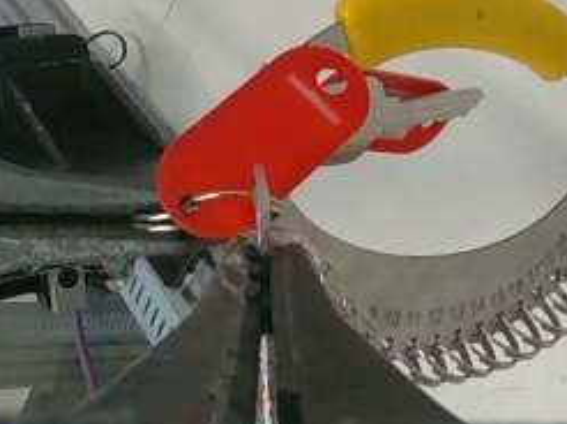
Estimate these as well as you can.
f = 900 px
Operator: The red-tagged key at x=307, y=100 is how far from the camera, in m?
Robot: The depth is 0.160 meters.
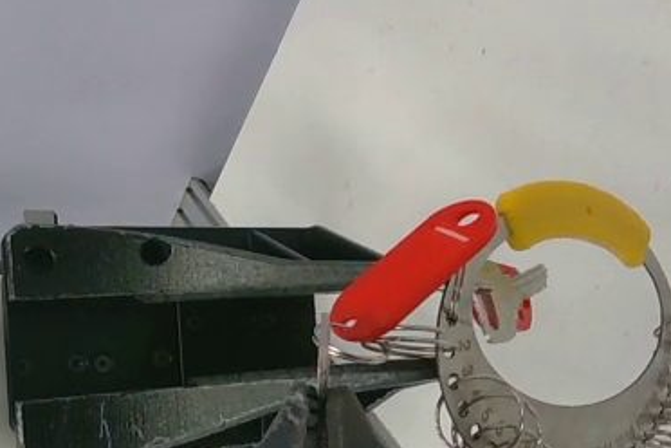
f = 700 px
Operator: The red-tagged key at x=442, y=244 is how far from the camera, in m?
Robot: The depth is 0.172 meters.
